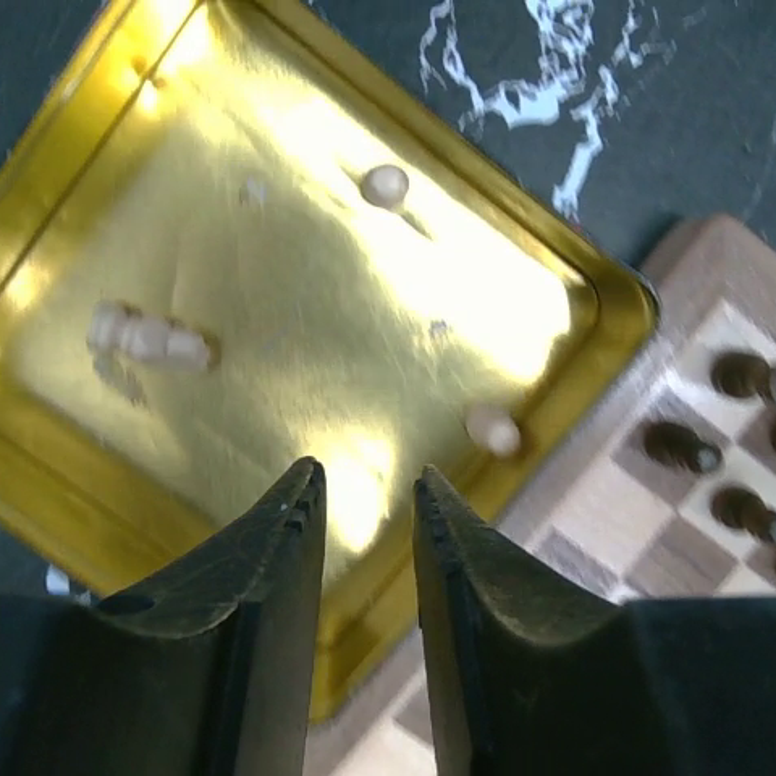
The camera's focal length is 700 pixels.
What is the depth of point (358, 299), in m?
0.239
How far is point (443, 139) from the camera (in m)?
0.218
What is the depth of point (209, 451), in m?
0.246
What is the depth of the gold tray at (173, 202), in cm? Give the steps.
Real size ≈ 17.9 cm
Opposite edges: (88, 585), (421, 107)
Apparent size = √((421 - 88)² + (585 - 107)²) = 583 px
Distance = focal length × real size / apparent size = 700 × 17.9 / 583 = 21.5 cm
